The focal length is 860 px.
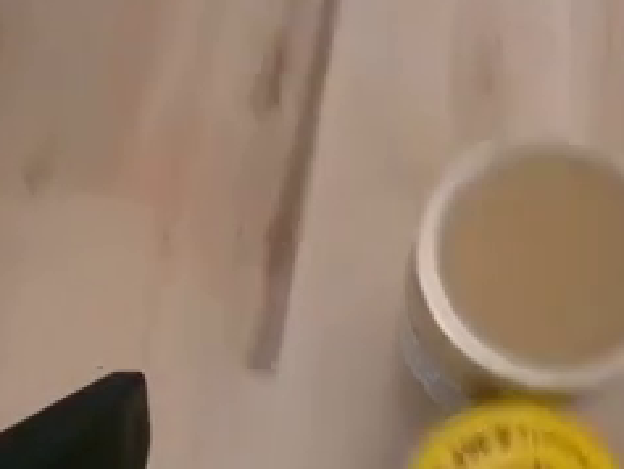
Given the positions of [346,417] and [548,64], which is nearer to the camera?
[346,417]

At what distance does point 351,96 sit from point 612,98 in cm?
9.9

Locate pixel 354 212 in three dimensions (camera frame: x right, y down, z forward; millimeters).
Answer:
(15, -8, 310)

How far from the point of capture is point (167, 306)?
30.1 cm

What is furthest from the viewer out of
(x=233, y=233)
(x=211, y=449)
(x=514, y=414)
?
(x=233, y=233)

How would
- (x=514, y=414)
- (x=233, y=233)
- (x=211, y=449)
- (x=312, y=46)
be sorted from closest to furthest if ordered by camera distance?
1. (x=514, y=414)
2. (x=211, y=449)
3. (x=233, y=233)
4. (x=312, y=46)

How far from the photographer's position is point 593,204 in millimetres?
191

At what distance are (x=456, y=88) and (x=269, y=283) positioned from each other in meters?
0.104

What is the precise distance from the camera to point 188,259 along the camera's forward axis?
0.307 m

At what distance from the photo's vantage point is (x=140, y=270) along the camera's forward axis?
30.6 cm

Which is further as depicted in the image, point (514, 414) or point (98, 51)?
point (98, 51)

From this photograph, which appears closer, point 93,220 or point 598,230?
point 598,230

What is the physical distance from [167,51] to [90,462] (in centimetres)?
27.2

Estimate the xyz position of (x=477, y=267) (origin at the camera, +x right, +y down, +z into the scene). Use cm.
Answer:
(3.6, 0.7, 18.7)

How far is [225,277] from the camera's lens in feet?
0.996

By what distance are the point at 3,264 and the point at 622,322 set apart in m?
0.219

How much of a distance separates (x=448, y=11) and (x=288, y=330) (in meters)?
0.143

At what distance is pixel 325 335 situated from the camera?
0.295 m

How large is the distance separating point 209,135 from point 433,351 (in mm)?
155

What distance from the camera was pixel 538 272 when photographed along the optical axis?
0.186 metres

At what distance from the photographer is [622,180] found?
191 mm

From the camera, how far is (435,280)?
0.184 meters

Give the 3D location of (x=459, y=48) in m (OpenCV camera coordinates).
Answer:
(0.057, -0.072, 0.333)
